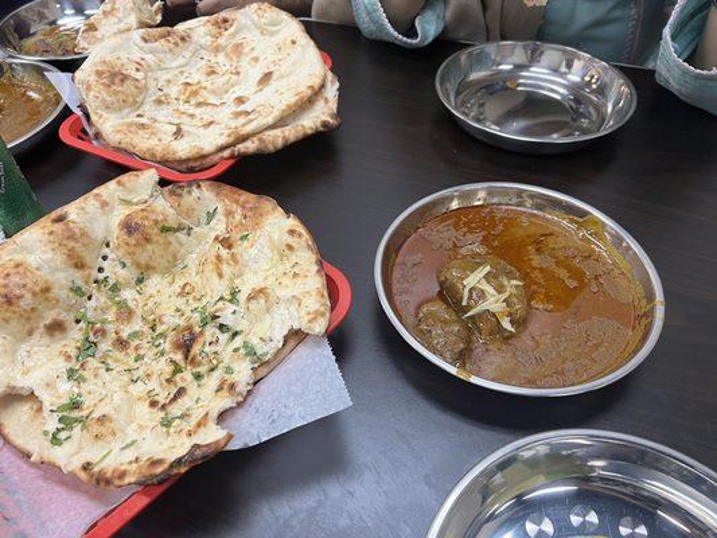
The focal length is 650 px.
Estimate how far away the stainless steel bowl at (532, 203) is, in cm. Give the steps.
Edges: (375, 288), (664, 290)
Actual span ≈ 20.9 cm
Span in pixels = sqrt((664 - 375)^2 + (290 - 288)^2) = 289 px
Depth = focal length * actual span / span in pixels = 650 * 20.9 / 289 = 47.0 cm
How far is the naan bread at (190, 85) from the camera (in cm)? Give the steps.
Edges: (89, 115), (325, 63)
Actual span ≈ 23.0 cm
Span in pixels = sqrt((325 - 89)^2 + (115 - 63)^2) = 242 px
Depth = focal length * actual span / span in pixels = 650 * 23.0 / 242 = 61.8 cm
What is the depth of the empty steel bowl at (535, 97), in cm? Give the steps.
Edges: (436, 95), (637, 95)
Actual span ≈ 20.1 cm
Span in pixels = 637 - 436 = 201 px
Depth = focal length * actual span / span in pixels = 650 * 20.1 / 201 = 65.0 cm
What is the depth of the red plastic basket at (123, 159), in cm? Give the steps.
Edges: (58, 133), (333, 64)
Actual span ≈ 24.5 cm
Span in pixels = sqrt((333 - 58)^2 + (133 - 64)^2) = 284 px
Depth = focal length * actual span / span in pixels = 650 * 24.5 / 284 = 56.1 cm
